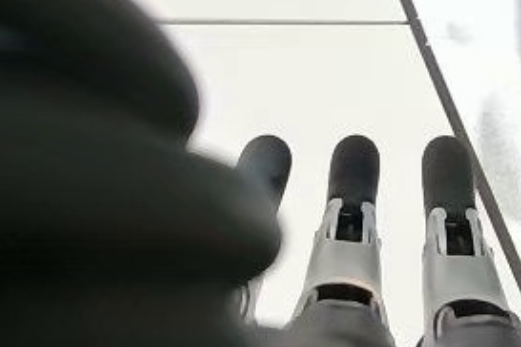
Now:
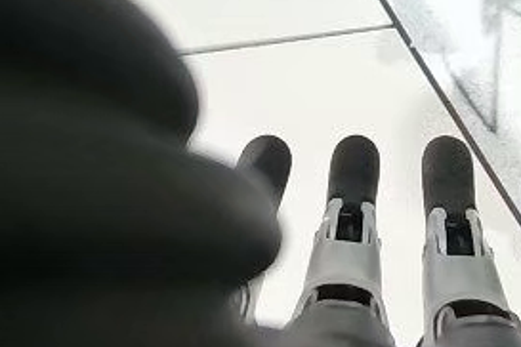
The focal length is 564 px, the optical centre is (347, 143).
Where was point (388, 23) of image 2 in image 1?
[402, 20]
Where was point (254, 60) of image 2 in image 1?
[251, 36]
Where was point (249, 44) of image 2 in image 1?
[249, 22]
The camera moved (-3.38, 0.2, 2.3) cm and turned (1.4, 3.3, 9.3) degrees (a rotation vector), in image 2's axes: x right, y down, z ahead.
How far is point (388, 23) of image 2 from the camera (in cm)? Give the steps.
Match in image 1: (402, 20)
Lens distortion: small
With the camera's turn undone = (402, 20) rotated by (-1.4, -3.3, -9.3) degrees = (350, 30)
Shift in x = 350 - 388 = -38 px
Pixels from centre = 350 - 347 = 3 px
Depth = (focal length × move right - pixels from centre × move ahead) / shift = (564 × (-3.38) - 3 × 2.3) / (-38) = (-1906.32 - 6.9) / (-38) = -1913.22 / (-38) = 50.3 cm
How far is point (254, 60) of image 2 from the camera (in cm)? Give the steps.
Match in image 1: (251, 36)
Lens distortion: small
With the camera's turn undone = (251, 36) rotated by (-1.4, -3.3, -9.3) degrees = (203, 69)
Shift in x = 203 - 254 = -51 px
Pixels from centre = 203 - 347 = -144 px
Depth = (focal length × move right - pixels from centre × move ahead) / shift = (564 × (-3.38) - (-144) × 2.3) / (-51) = (-1906.32 - (-331.2)) / (-51) = -1575.12 / (-51) = 30.9 cm
